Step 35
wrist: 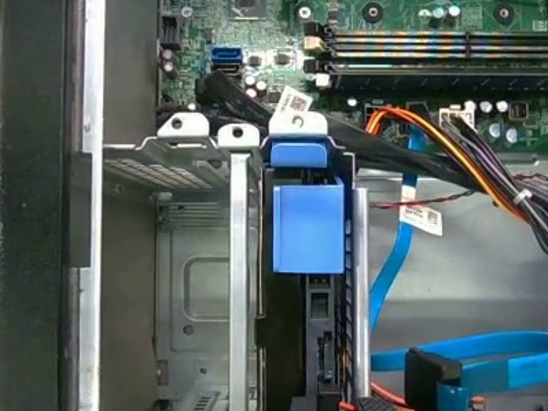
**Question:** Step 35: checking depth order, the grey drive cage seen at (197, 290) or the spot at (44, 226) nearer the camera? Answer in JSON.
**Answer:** {"estimate": "spot at (44, 226)"}

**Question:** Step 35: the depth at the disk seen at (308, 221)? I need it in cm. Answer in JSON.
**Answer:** {"estimate_cm": 16.3}

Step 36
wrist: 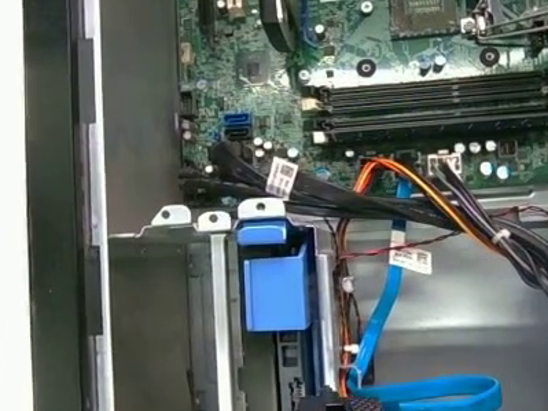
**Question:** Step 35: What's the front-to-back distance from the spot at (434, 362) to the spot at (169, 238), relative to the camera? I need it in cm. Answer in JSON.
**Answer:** {"estimate_cm": 14.7}

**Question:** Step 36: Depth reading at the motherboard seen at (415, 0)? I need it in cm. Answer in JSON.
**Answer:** {"estimate_cm": 33.7}

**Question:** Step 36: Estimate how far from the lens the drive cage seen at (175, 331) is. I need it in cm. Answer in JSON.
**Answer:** {"estimate_cm": 32.9}

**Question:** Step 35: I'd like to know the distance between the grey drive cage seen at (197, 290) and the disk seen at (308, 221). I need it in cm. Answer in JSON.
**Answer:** {"estimate_cm": 16.9}

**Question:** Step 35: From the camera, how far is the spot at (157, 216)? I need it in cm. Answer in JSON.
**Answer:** {"estimate_cm": 31.9}

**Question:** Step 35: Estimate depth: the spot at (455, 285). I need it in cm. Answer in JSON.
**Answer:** {"estimate_cm": 31.7}

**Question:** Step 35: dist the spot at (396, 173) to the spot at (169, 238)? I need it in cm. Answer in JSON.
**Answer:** {"estimate_cm": 13.7}

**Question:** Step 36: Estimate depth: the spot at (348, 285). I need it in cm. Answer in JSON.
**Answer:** {"estimate_cm": 27.4}

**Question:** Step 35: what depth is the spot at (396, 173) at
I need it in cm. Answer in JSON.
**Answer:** {"estimate_cm": 26.3}

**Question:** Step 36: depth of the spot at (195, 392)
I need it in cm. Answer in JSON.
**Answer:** {"estimate_cm": 35.3}

